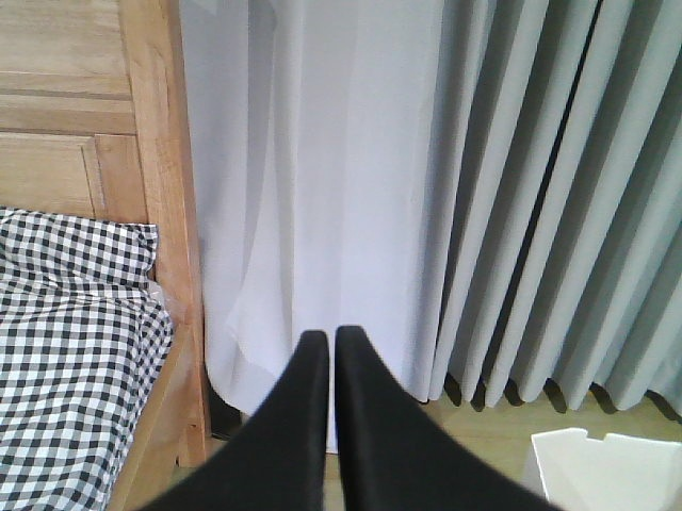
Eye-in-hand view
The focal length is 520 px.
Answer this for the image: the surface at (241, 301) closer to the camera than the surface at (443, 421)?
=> Yes
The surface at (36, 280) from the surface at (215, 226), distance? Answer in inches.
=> 11.7in
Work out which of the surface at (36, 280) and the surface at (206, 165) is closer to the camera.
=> The surface at (36, 280)
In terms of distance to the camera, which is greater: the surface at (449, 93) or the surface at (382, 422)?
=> The surface at (449, 93)
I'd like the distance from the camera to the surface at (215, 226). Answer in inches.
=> 37.8in
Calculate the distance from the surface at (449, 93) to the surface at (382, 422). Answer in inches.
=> 37.0in
